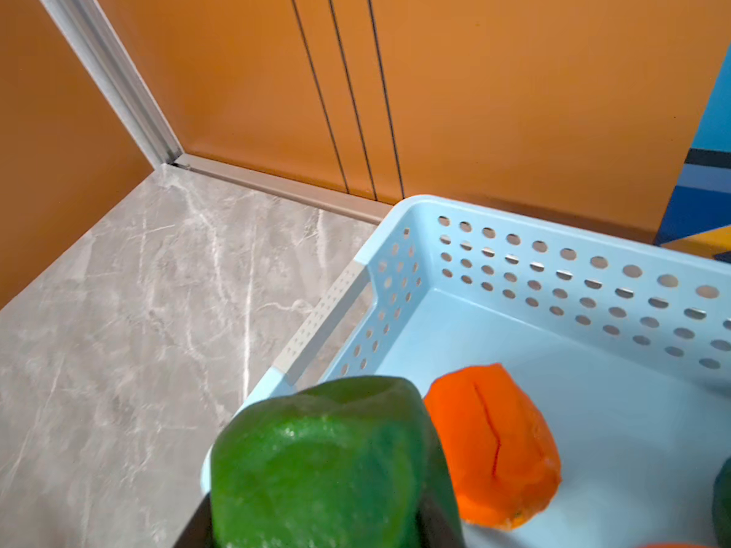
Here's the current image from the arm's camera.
Tell me if the spot at (x=294, y=531) is beyond 5.6 centimeters from the camera. (yes/no)
Answer: Yes.
Estimate the true distance between the spot at (x=496, y=399) and the spot at (x=55, y=18). Answer in centimetres. Number only.
Answer: 61.0
Along the viewing direction, how far away is the spot at (x=55, y=18), in centimetres? Number only.
Answer: 46.2
Estimate depth: the spot at (x=67, y=56). Answer in centimetres. Number only.
Answer: 48.4
